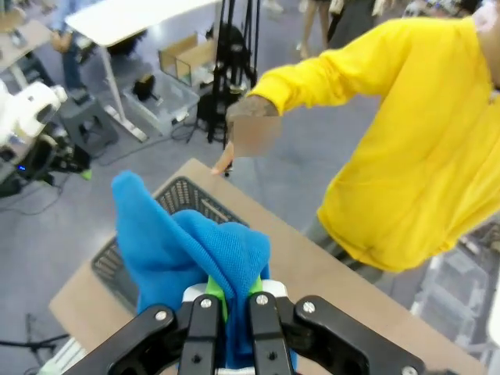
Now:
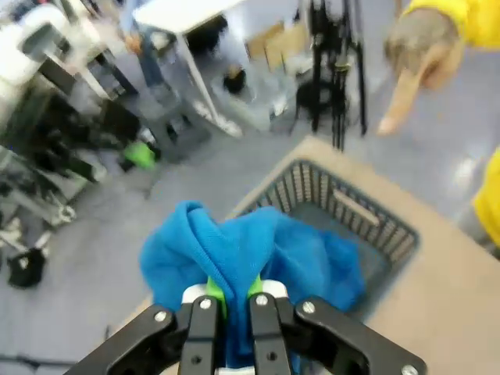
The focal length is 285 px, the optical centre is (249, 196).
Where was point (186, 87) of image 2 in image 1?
[100, 89]
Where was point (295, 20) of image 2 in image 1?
[208, 35]
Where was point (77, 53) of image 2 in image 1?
[10, 51]
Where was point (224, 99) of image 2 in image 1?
[133, 103]
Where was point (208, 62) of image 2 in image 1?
[122, 65]
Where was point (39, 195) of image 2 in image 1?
out of view
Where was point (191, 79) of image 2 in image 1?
[105, 82]
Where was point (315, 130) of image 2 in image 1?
[210, 141]
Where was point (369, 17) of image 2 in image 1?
[279, 34]
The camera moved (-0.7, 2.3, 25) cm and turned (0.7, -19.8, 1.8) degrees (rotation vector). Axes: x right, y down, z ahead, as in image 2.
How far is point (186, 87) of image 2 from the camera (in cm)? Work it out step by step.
In image 1: (100, 89)
Lens distortion: too large to triangulate
Depth ≈ 229.4 cm
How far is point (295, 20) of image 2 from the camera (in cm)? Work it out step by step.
In image 1: (208, 35)
Lens distortion: too large to triangulate
Depth ≈ 187.9 cm
